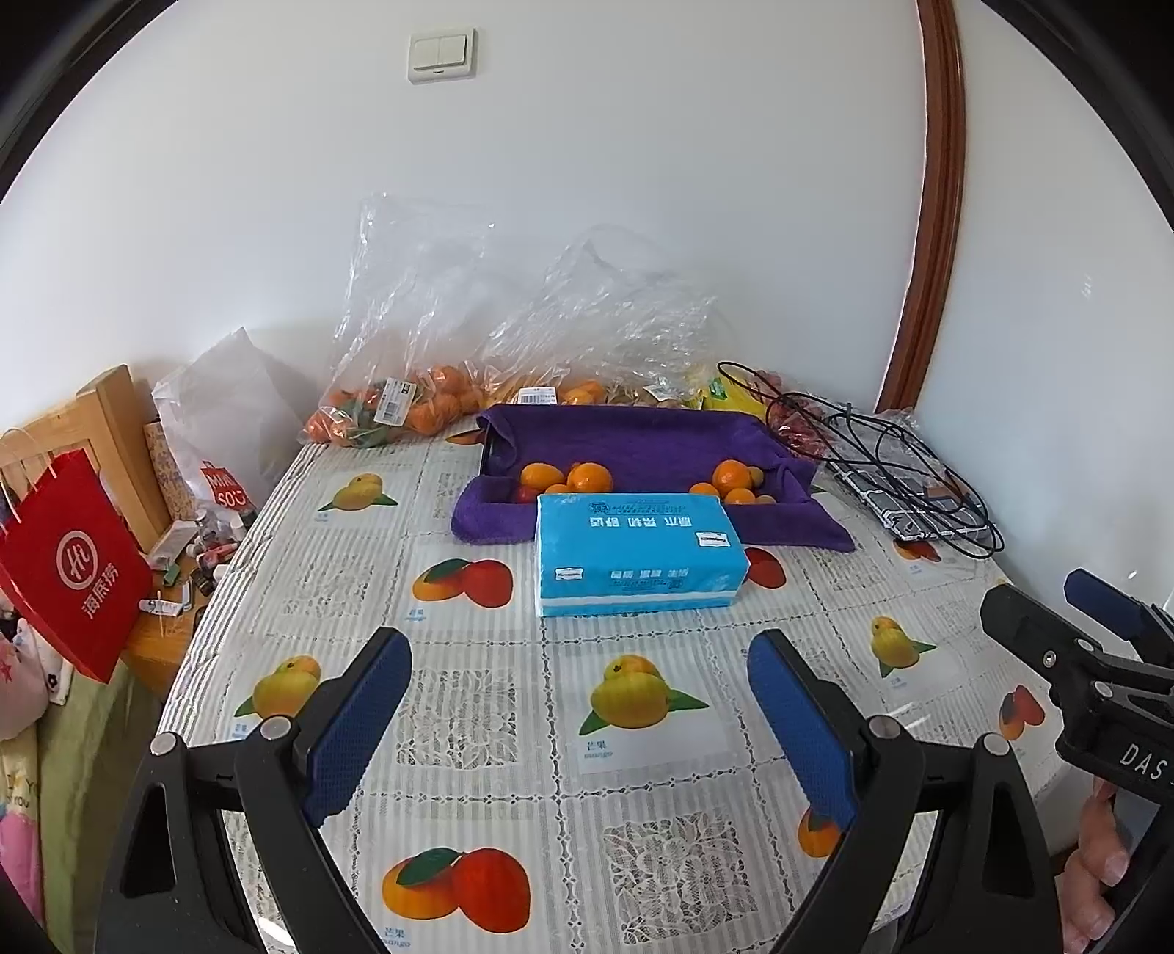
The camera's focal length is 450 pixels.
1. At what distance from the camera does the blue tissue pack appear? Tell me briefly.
The camera is 316 mm from the blue tissue pack.
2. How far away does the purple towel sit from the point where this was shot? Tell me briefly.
Around 545 mm.
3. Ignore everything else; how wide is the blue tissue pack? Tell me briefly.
Close to 93 mm.
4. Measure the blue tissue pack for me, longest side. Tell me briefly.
My estimate is 155 mm.
